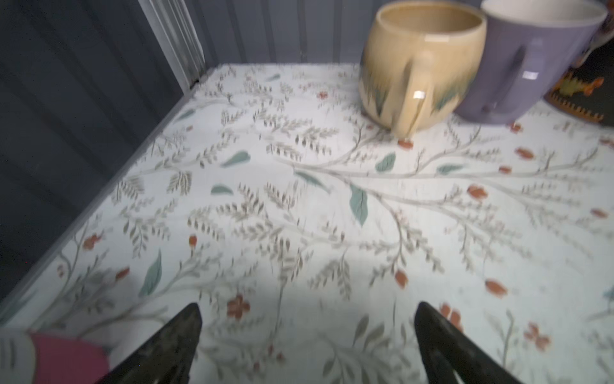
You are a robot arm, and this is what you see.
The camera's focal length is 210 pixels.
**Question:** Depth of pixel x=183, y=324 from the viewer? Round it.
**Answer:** 0.08 m.

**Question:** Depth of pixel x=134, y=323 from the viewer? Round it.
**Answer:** 0.14 m.

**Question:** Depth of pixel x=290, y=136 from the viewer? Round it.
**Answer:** 0.24 m.

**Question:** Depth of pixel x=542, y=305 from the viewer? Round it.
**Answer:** 0.13 m.

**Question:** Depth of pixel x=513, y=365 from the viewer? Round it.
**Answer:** 0.11 m.

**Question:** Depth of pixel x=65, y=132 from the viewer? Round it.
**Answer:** 0.24 m.

